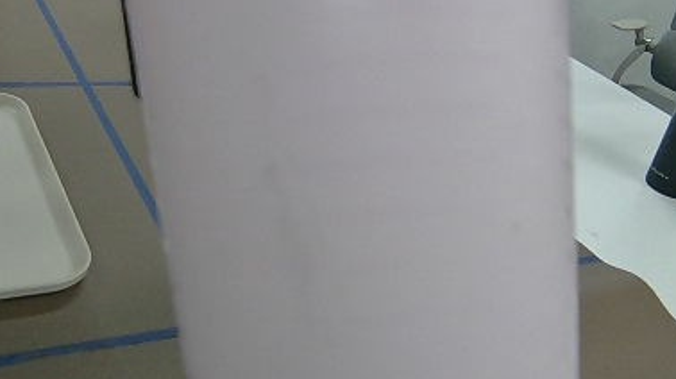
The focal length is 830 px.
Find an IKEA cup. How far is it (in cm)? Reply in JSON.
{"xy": [354, 81], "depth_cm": 13.3}
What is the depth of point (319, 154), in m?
0.13
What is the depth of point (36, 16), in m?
1.06
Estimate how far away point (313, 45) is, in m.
0.13
